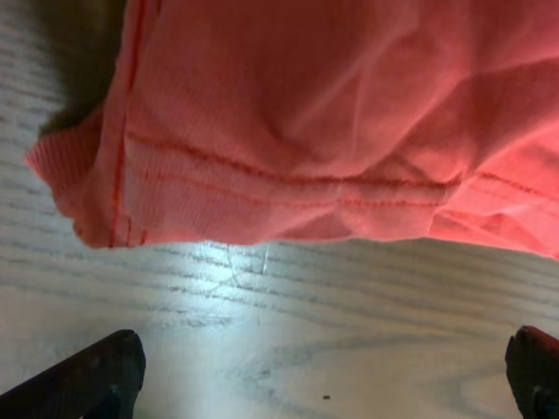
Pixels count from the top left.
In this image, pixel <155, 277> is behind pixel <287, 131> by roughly 5 cm.
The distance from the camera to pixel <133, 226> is 10 cm.
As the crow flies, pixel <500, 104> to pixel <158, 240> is 10 cm.
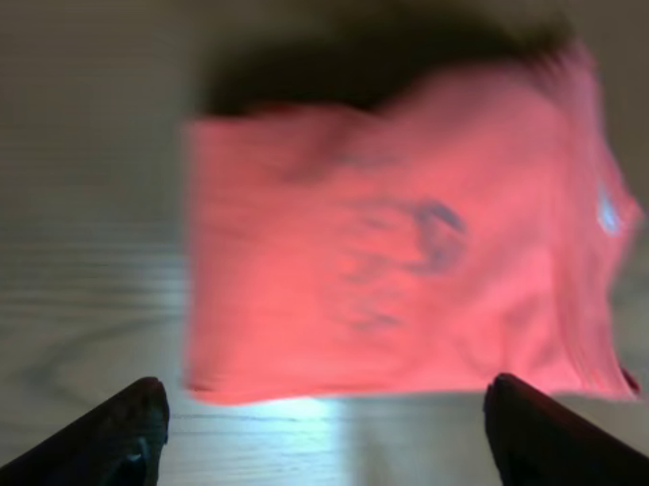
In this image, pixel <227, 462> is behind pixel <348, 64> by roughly 7 cm.
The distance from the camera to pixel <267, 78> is 22 cm.
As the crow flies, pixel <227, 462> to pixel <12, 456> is 13 cm.
